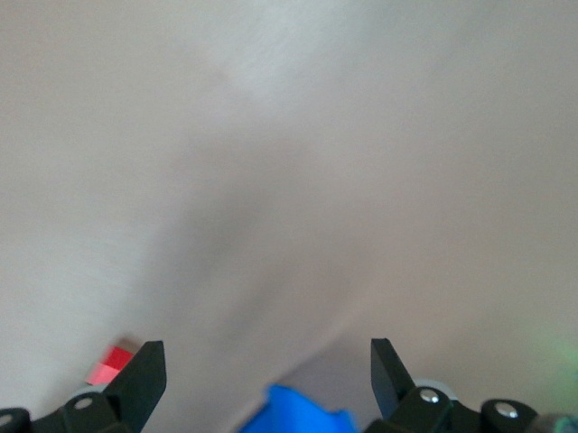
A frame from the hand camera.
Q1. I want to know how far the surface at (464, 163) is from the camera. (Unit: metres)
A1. 0.434 metres

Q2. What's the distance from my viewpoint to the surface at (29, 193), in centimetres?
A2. 39.2 centimetres

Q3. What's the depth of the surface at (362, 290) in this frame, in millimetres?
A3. 475 millimetres

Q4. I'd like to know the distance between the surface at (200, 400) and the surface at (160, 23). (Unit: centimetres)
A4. 48.9 centimetres

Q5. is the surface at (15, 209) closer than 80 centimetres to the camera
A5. yes

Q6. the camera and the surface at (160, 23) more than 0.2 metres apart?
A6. yes

